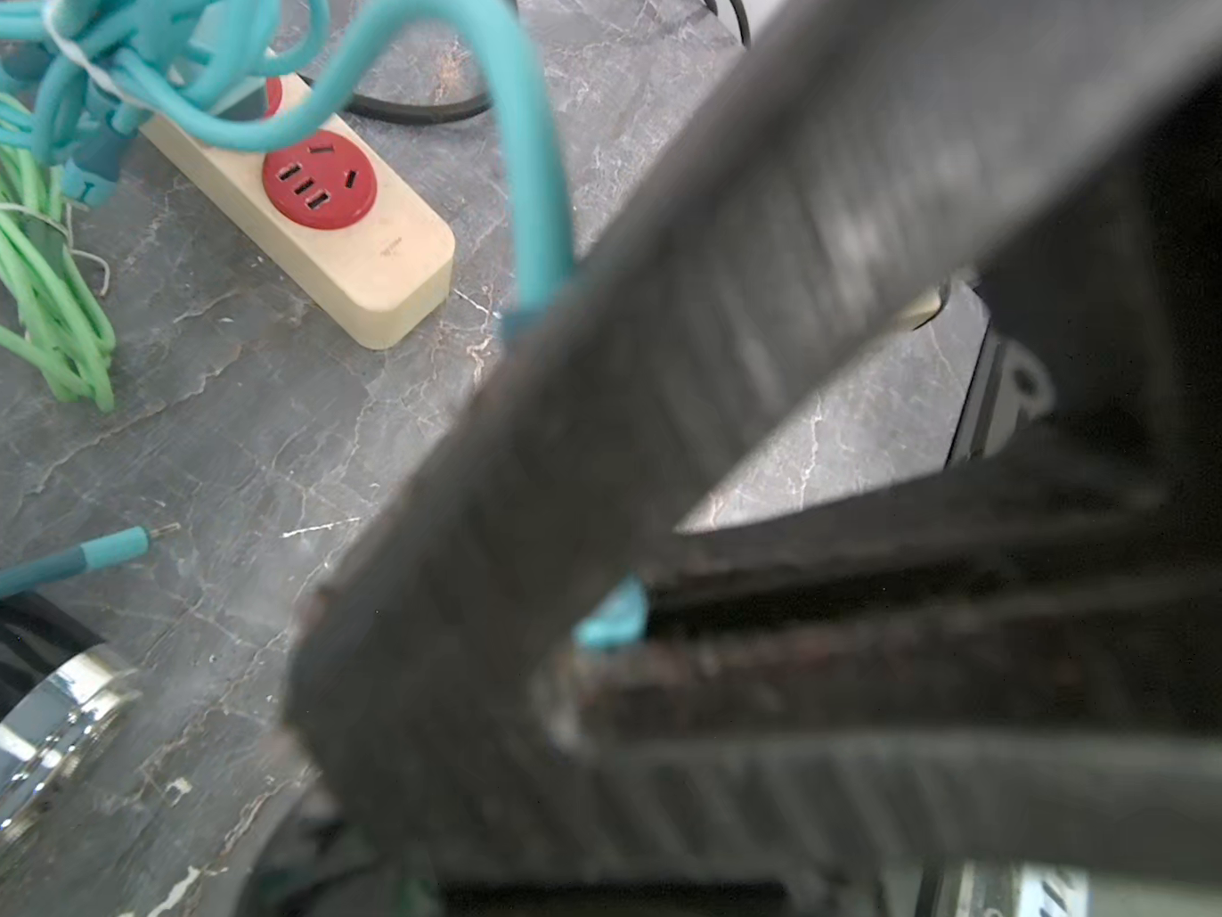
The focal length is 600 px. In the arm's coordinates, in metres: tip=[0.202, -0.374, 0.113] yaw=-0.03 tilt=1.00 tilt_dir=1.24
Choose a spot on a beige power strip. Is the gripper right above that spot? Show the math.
Beige power strip: pixel (320, 189)
Where the gripper would land: (421, 782)
Gap right in the image ~ -0.062 m
Gap up in the image ~ 0.170 m
Image right, in the arm's axes = (cos(yaw), sin(yaw)) = (cos(-0.03), sin(-0.03)) = (1.000, -0.030)
Image up, in the arm's axes = (-sin(yaw), cos(yaw)) = (0.030, 1.000)
Move = gap right * image right + gap up * image up = -0.062 * (1.000, -0.030) + 0.170 * (0.030, 1.000) = (-0.057, 0.172) m
Goal = tip + move = (0.202, -0.374) + (-0.057, 0.172) = (0.145, -0.202) m
Distance to move = sqrt((-0.057)**2 + 0.172**2) = 0.181 m
Lined up (within 0.02 m)? 0.181 >= 0.02, so no
